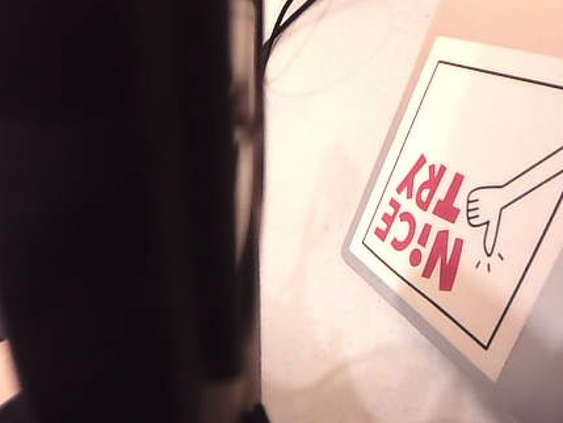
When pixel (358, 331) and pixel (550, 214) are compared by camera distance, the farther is pixel (358, 331).
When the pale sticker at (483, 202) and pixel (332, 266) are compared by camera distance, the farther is pixel (332, 266).
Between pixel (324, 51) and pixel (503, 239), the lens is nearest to pixel (503, 239).
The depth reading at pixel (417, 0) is twenty-eight centimetres.
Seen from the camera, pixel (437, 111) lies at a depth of twenty-two centimetres.
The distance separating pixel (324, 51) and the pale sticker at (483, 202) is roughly nineteen centimetres.
